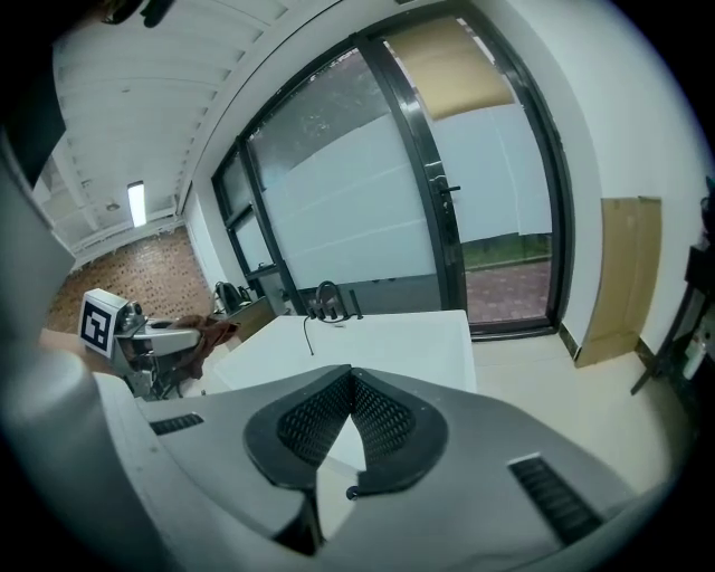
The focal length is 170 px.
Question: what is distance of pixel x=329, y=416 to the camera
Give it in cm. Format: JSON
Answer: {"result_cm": 8.2}

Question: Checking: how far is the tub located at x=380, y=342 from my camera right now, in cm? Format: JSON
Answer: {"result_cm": 93.3}

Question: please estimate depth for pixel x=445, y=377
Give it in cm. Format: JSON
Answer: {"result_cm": 76.1}

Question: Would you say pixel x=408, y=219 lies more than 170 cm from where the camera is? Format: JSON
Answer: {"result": false}

